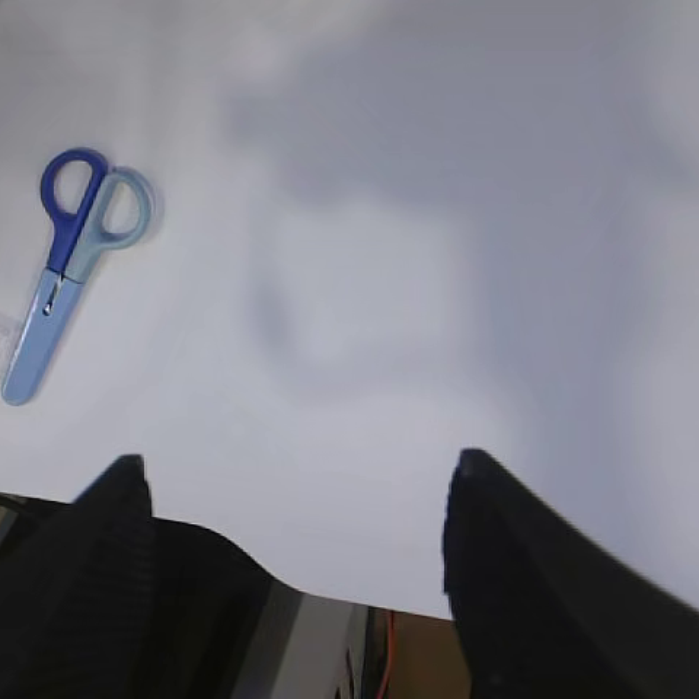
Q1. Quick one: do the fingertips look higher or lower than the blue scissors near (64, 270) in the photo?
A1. Lower.

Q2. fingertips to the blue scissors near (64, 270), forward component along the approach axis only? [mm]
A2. About 205 millimeters.

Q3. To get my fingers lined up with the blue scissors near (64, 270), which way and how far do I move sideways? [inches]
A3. Left by 3.9 inches.

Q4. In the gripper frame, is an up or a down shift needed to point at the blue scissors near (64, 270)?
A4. Down.

